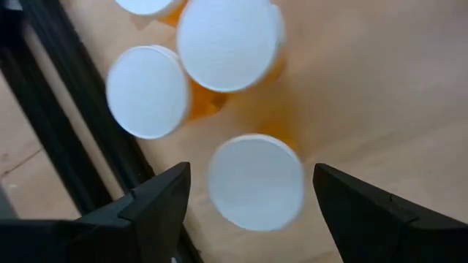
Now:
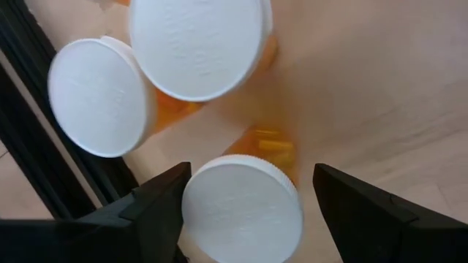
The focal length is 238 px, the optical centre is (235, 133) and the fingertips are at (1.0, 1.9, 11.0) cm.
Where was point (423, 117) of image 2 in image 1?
[410, 116]
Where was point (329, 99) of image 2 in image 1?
[328, 103]
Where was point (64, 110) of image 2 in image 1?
[118, 100]
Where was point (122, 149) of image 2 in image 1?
[161, 133]
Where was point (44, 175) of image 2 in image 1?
[74, 169]
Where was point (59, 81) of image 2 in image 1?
[117, 77]
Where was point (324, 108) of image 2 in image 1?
[324, 111]
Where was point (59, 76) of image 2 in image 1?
[118, 74]
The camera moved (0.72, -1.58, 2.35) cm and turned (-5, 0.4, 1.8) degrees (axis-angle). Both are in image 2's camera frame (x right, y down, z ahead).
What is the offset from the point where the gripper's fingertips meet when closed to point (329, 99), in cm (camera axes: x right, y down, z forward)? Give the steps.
In image 1: (328, 103)
Lens distortion: small
With the camera's turn undone = (328, 103) rotated by (5, -0.4, -1.8) degrees = (326, 79)
Disparity in y = 79 − 99 = -20 px
Pixels from centre = 79 − 133 = -54 px
Depth = (focal length × move down − pixels from centre × move ahead) / disparity = (238 × (-1.58) − (-54) × 2.35) / (-20) = (-376.04 − (-126.9)) / (-20) = -249.14 / (-20) = 12.5 cm
Right of the camera = (x − centre x) × depth / focal length = (329 − 235) × 12.5 / 238 = 4.9 cm
Down from the camera = (y − centre y) × depth / focal length = (99 − 133) × 12.5 / 238 = -1.8 cm
Offset = (right, down, depth) − fingertips = (4.9, -1.8, 12.5) − (1.0, 1.9, 11.0) = (3.9, -3.7, 1.5) cm
Would the fingertips close on that exact spot? no
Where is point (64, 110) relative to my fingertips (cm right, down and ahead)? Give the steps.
In image 1: (118, 100)
Lens distortion: small
With the camera's turn undone = (118, 100) rotated by (5, -0.4, -1.8) degrees = (113, 82)
Disparity in x = 113 − 64 = 49 px
Pixels from centre = 113 − 235 = -122 px
Depth = (focal length × move right − pixels from centre × move ahead) / disparity = (238 × 0.72 − (-122) × 2.35) / 49 = (171.36 − (-286.7)) / 49 = 458.06 / 49 = 9.3 cm
Right of the camera = (x − centre x) × depth / focal length = (64 − 235) × 9.3 / 238 = -6.7 cm
Down from the camera = (y − centre y) × depth / focal length = (110 − 133) × 9.3 / 238 = -0.9 cm
Offset = (right, down, depth) − fingertips = (-6.7, -0.9, 9.3) − (1.0, 1.9, 11.0) = (-7.7, -2.8, -1.7) cm
Would the fingertips close on that exact spot? no
